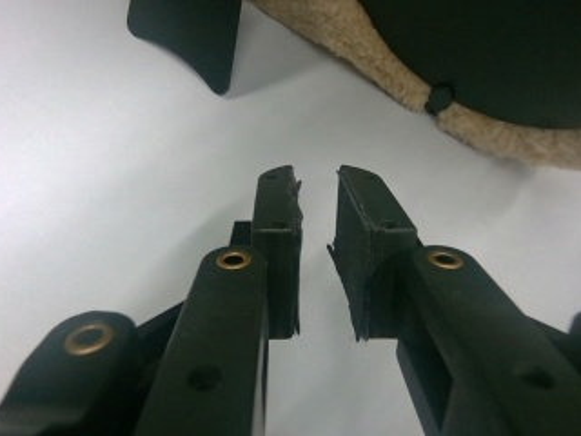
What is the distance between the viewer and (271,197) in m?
0.10

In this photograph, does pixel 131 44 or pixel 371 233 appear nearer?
pixel 371 233

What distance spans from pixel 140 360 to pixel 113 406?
1.0cm

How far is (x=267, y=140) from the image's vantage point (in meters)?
0.15

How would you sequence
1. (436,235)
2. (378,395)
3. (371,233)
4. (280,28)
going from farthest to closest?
(280,28) → (436,235) → (378,395) → (371,233)

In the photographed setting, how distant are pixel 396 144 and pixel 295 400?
10.3 cm

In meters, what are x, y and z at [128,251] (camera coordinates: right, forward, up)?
(-0.052, 0.126, -0.011)

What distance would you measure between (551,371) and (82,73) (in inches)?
6.62

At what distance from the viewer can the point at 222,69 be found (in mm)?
152

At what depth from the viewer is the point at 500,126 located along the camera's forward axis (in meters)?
0.16

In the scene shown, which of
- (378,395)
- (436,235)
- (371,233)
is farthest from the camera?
(436,235)

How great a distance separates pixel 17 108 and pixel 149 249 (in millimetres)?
74

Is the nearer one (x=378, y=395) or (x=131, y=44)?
(x=378, y=395)

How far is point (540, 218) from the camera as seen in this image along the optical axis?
0.500ft

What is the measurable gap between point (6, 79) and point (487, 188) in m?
0.19

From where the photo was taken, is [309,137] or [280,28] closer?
[309,137]

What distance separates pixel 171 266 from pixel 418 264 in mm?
82

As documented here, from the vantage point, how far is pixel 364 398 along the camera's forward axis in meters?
0.12

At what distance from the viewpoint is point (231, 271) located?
0.246 ft

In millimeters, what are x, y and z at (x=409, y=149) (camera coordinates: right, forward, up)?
(48, 159, 27)

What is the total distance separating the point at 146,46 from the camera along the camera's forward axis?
0.16 metres

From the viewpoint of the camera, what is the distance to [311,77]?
6.52 inches

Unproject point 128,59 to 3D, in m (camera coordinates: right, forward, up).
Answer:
(-0.065, 0.155, 0.063)
